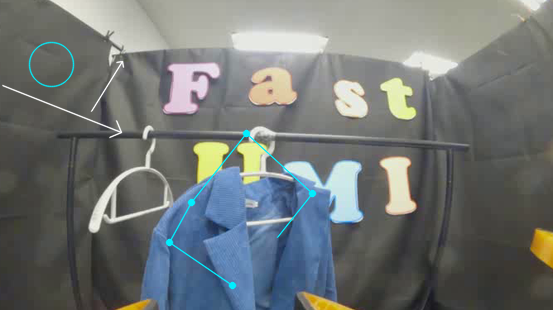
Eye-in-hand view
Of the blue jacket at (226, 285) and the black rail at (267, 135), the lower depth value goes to the blue jacket.
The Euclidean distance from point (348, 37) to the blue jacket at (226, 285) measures 332 centimetres.
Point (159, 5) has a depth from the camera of 229 centimetres.
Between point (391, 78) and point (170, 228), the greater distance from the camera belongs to point (391, 78).
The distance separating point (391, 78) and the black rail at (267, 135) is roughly 106 centimetres.
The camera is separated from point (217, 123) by 117 centimetres.
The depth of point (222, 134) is 50 centimetres.
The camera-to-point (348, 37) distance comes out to 290 centimetres.
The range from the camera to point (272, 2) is 240 centimetres.
